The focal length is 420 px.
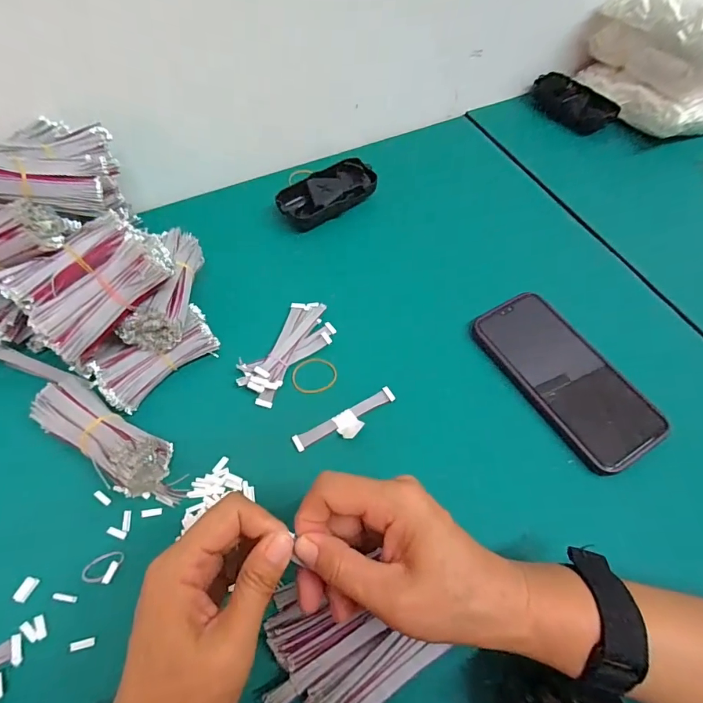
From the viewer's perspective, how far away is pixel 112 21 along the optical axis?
382 millimetres

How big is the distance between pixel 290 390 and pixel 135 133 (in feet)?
1.03

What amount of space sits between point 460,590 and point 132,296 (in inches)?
10.92

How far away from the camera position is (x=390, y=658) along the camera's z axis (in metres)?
0.25

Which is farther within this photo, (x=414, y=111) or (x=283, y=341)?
(x=414, y=111)

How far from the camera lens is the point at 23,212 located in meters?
0.28

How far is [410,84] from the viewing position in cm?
48.9

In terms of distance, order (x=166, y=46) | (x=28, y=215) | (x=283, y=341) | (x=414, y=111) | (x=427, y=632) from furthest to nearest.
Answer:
(x=414, y=111), (x=166, y=46), (x=283, y=341), (x=28, y=215), (x=427, y=632)

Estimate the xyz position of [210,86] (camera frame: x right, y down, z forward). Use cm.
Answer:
(-15.1, -28.5, 44.8)

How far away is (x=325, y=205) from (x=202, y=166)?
15.6 centimetres

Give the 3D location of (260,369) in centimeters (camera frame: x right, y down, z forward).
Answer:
(-7.6, 1.5, 35.0)

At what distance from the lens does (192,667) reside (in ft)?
0.58

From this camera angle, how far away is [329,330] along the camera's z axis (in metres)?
0.38

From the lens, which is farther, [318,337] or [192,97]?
[192,97]

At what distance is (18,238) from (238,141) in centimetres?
27.7

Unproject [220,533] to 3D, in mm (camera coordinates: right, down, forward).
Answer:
(-65, 91, 209)

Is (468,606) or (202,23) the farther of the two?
(202,23)

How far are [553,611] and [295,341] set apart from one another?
261 millimetres

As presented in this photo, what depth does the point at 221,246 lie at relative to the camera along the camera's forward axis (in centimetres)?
44.5

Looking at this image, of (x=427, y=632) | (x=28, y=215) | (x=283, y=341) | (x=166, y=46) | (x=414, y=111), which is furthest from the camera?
(x=414, y=111)

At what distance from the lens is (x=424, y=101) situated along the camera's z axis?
51.1 centimetres

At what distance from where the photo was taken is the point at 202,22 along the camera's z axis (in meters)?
0.42
